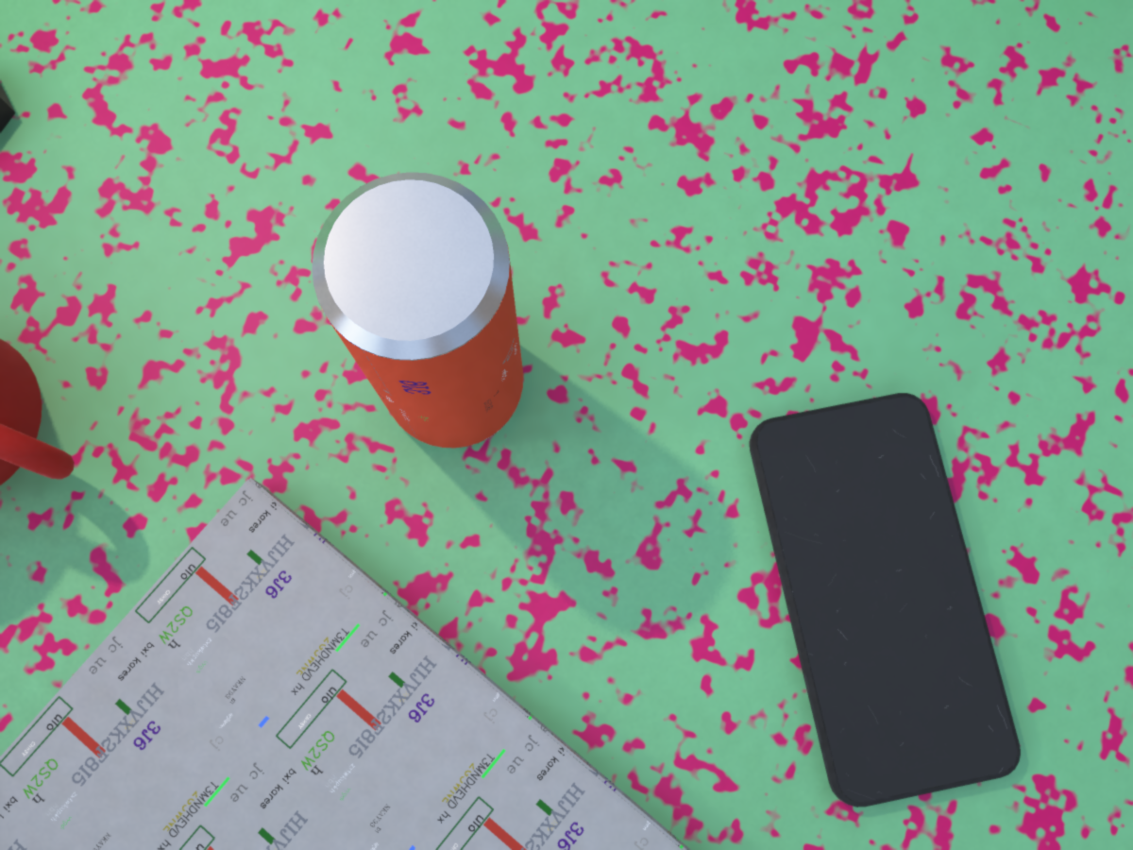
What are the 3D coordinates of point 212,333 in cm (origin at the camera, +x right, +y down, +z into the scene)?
(-13.5, -3.5, 43.7)

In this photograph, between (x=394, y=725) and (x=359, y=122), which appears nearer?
(x=394, y=725)

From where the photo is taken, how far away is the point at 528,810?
383 mm

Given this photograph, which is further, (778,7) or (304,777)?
(778,7)

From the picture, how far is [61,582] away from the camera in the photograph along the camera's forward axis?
41.7cm

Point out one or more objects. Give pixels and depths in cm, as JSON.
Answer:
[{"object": "phone", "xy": [883, 601], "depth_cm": 41.0}]

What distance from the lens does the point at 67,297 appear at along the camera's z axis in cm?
43.9

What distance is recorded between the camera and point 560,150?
1.488ft

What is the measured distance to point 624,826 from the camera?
38.2cm

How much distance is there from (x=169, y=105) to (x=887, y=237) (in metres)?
0.289

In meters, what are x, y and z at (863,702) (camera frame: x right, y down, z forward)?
(0.105, 0.098, 0.402)

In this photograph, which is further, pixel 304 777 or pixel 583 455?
pixel 583 455

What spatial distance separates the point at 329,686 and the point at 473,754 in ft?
0.178

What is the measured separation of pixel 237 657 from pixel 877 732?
0.224m

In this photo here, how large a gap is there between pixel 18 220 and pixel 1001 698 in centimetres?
41.0

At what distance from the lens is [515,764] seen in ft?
1.267

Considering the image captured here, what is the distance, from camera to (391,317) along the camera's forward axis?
299 mm

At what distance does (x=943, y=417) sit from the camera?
0.432m
